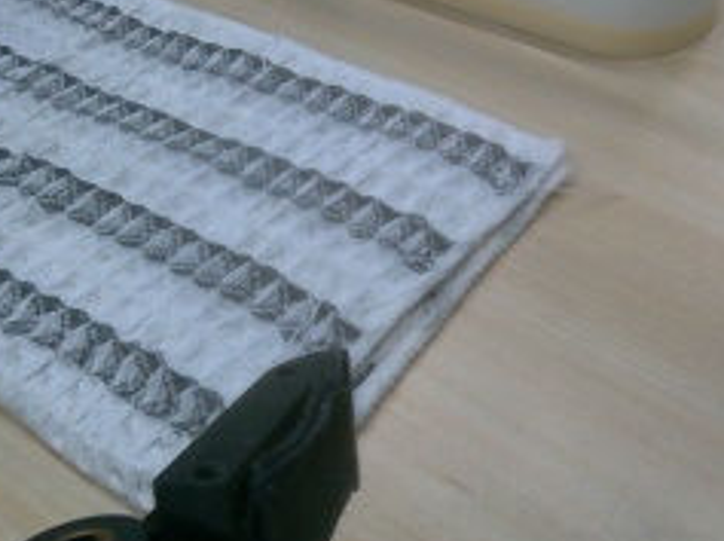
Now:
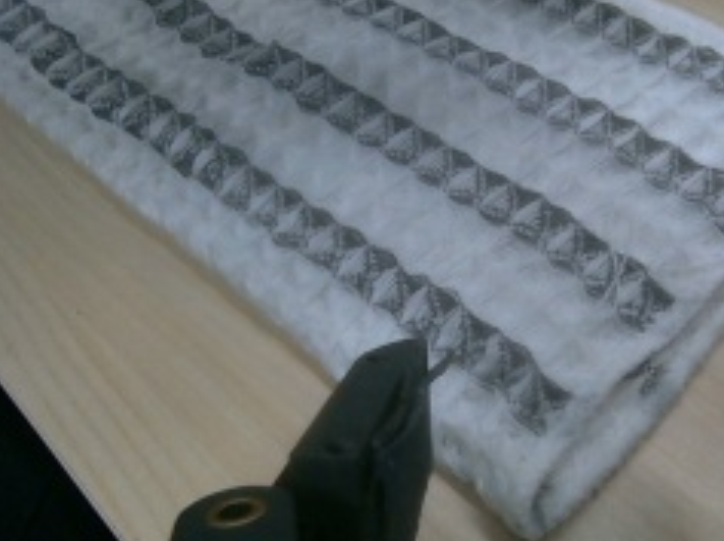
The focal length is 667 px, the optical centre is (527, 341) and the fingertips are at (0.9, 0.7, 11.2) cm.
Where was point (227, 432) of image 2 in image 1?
out of view
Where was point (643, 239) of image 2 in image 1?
[338, 284]
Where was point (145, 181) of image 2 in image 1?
out of view
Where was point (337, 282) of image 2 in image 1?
[59, 359]
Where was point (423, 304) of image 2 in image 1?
[132, 367]
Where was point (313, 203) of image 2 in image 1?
[44, 291]
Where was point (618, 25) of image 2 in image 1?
[341, 102]
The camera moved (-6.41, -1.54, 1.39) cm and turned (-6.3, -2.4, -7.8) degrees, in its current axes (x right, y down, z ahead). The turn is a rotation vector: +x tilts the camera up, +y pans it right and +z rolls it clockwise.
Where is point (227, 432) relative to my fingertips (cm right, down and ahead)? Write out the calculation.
In image 1: out of view, so can't triangulate
Estimated depth: about 13.9 cm
Right of the camera = (x - centre x) * depth / focal length = (227 - 527) * 13.9 / 667 = -6.3 cm
Down from the camera = (y - centre y) * depth / focal length = (432 - 341) * 13.9 / 667 = 1.9 cm
Offset = (right, down, depth) - fingertips = (-6.3, 1.9, 13.9) - (0.9, 0.7, 11.2) = (-7.2, 1.2, 2.7) cm
Between the fingers? no
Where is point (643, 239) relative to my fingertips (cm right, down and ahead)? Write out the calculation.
In image 1: (338, 284)
Lens distortion: small
With the camera's turn undone = (338, 284) rotated by (6.3, 2.4, 7.8) degrees = (379, 187)
Parallax in x = 379 - 643 = -264 px
Pixels from centre = 379 - 527 = -148 px
Depth = (focal length * move right - pixels from centre * move ahead) / parallax = (667 * (-6.41) - (-148) * 1.39) / (-264) = (-4275.47 - (-205.72)) / (-264) = -4069.75 / (-264) = 15.4 cm
Right of the camera = (x - centre x) * depth / focal length = (643 - 527) * 15.4 / 667 = 2.7 cm
Down from the camera = (y - centre y) * depth / focal length = (239 - 341) * 15.4 / 667 = -2.4 cm
Offset = (right, down, depth) - fingertips = (2.7, -2.4, 15.4) - (0.9, 0.7, 11.2) = (1.8, -3.1, 4.2) cm
Between the fingers? no
